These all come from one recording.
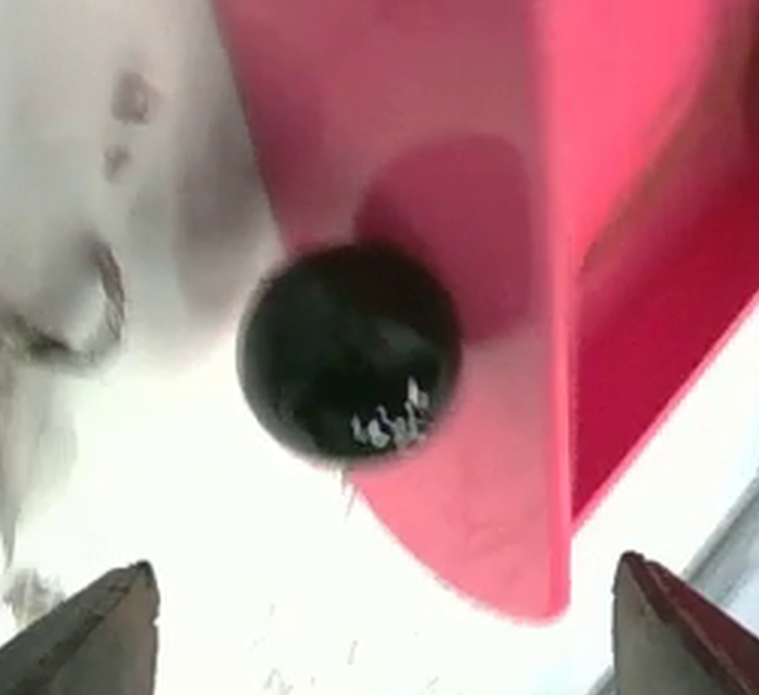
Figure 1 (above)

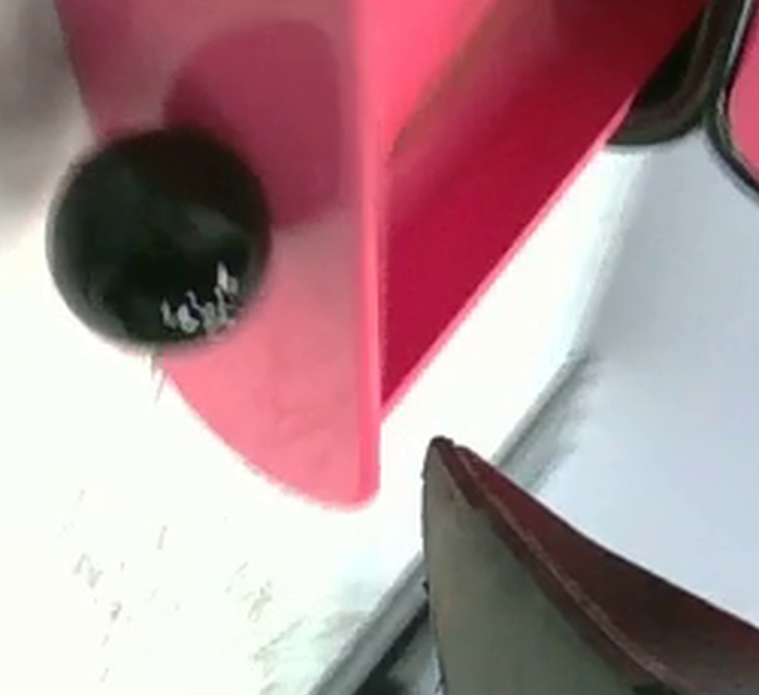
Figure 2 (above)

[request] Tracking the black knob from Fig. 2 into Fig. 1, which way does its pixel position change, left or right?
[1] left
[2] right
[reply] 2
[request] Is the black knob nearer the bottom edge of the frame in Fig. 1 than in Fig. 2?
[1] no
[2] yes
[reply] 2
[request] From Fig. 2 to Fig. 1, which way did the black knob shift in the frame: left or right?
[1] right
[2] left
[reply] 1
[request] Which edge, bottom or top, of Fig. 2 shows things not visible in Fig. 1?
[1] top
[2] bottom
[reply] 2
